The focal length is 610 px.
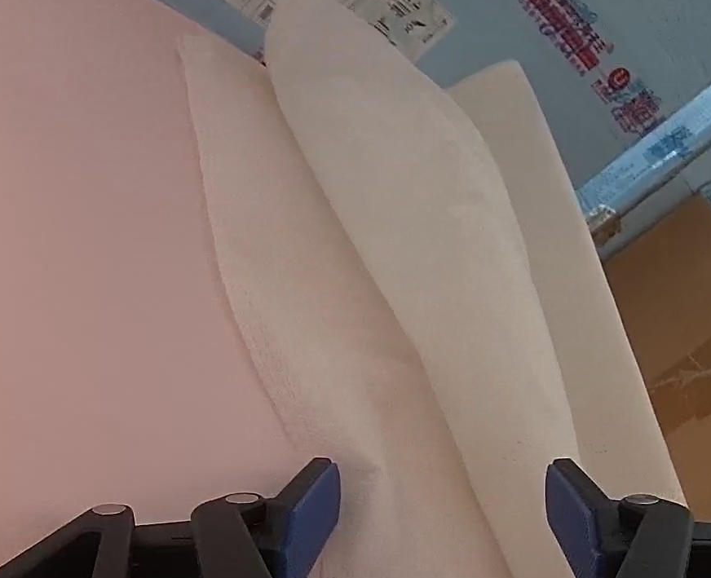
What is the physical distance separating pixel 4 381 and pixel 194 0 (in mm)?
249

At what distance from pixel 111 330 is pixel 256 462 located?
0.172ft

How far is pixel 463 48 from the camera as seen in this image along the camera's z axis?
34.1 centimetres

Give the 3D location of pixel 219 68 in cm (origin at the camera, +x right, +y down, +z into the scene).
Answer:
(-7.1, -11.1, 29.0)

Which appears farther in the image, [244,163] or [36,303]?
[244,163]

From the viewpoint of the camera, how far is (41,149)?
17.1 cm

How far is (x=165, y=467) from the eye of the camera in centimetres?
13.7

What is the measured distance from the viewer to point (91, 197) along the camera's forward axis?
0.175m

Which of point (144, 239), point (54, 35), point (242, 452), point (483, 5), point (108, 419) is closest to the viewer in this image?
point (108, 419)

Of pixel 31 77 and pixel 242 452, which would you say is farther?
pixel 31 77

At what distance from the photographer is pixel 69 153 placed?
0.586 ft

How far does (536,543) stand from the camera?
0.176 meters

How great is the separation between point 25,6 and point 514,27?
0.266 m

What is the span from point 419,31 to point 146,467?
0.942ft

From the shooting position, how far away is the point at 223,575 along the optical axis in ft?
0.243

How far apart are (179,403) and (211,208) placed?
0.087 meters

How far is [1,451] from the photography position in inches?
4.28

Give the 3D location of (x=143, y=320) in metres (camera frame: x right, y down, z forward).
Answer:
(-0.059, 0.008, 0.162)

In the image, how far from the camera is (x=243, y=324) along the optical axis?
0.192 meters

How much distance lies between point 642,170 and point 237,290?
0.382m

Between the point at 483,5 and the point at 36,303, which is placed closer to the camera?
the point at 36,303

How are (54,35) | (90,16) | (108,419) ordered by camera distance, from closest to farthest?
(108,419) < (54,35) < (90,16)

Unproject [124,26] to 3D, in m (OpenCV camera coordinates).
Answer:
(-0.110, -0.120, 0.249)
